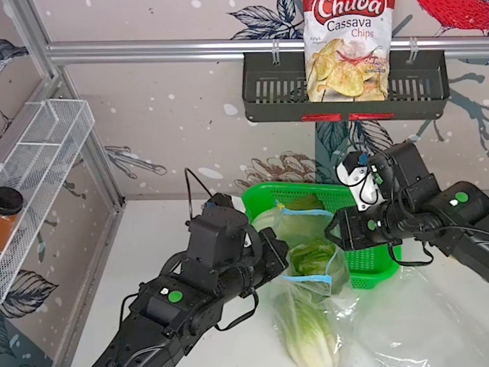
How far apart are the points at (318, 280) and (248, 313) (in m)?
0.139
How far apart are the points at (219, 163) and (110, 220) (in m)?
0.340
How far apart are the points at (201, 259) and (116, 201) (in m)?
0.819
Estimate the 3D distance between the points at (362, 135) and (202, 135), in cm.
40.1
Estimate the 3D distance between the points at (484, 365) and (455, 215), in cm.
50.0
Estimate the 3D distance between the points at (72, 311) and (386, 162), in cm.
85.5
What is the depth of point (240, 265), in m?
0.588
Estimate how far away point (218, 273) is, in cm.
54.7
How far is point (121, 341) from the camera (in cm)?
48.3
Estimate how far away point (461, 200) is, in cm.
55.4
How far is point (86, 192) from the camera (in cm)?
115.0
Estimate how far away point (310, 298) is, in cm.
78.3
